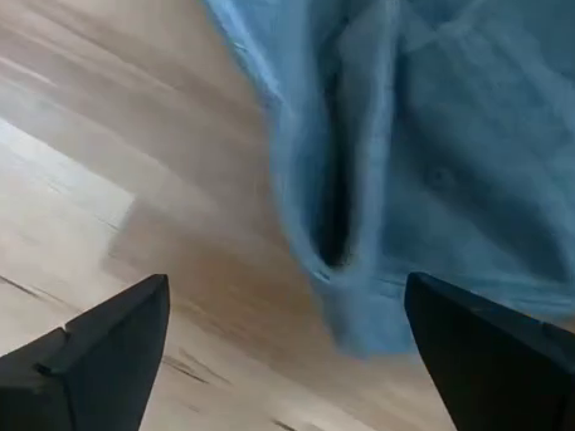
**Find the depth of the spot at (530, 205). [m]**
Around 0.134 metres.

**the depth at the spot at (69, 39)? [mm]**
Maybe 160 millimetres.

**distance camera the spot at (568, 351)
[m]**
Approximately 0.070 metres.

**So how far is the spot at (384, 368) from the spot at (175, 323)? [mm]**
approx 84 millimetres

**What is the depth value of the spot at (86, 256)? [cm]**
Roughly 16.0 centimetres from the viewpoint.

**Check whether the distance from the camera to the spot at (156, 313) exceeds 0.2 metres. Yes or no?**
No.

